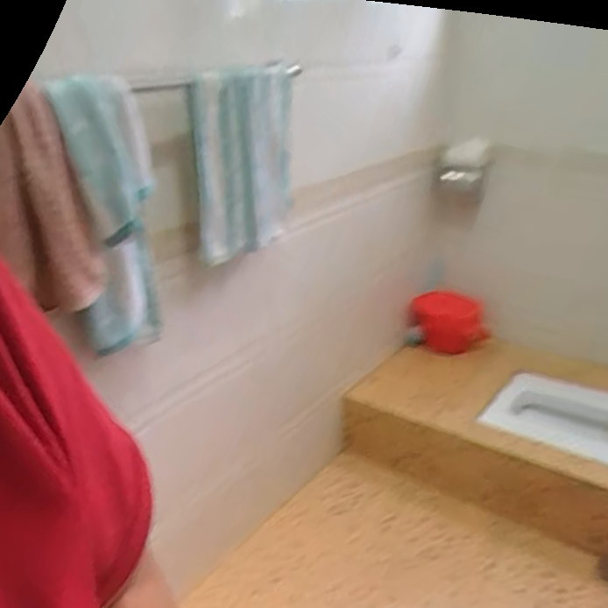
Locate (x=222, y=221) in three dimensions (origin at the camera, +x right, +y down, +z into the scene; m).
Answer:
(-0.175, -0.176, 1.266)

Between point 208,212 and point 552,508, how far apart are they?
1.37 m

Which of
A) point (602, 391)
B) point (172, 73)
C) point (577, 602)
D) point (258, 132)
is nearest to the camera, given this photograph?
point (172, 73)

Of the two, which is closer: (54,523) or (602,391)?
(54,523)

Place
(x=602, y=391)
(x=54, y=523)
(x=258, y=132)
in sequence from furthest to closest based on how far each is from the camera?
(x=602, y=391)
(x=258, y=132)
(x=54, y=523)

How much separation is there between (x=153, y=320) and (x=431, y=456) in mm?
1225

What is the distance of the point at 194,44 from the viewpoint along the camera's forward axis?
111.1 centimetres

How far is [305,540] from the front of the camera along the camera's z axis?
5.870 ft

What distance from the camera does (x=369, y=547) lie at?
1789mm

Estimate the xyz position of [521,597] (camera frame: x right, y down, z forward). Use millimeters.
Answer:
(602, 810, 1643)

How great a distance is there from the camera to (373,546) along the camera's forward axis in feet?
5.96

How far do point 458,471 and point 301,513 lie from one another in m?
0.53

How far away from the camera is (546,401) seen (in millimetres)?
2223

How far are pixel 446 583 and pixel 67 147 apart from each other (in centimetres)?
142.0

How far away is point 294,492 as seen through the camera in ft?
6.42

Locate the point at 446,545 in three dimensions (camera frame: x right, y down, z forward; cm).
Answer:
(43.0, 72.8, 179.3)

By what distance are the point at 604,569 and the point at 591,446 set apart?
383 millimetres

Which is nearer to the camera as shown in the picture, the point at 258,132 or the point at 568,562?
the point at 258,132

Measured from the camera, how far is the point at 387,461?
207.0 cm

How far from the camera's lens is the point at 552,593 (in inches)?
64.12

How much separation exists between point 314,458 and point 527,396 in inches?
33.95

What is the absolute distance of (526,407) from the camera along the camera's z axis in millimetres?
2206

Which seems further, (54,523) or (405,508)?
(405,508)
